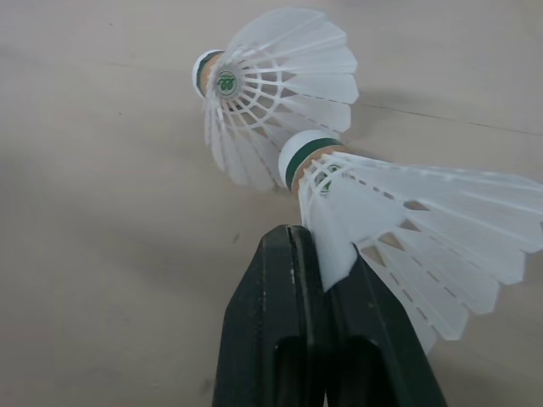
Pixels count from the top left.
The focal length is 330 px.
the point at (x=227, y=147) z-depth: 15.1 centimetres.
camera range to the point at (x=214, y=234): 12.8 centimetres.
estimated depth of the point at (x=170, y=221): 13.4 centimetres.
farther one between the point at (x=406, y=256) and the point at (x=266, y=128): The point at (x=266, y=128).
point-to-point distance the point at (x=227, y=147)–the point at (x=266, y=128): 2.0 centimetres.
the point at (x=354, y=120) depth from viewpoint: 16.5 centimetres.
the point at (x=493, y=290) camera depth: 9.2 centimetres.
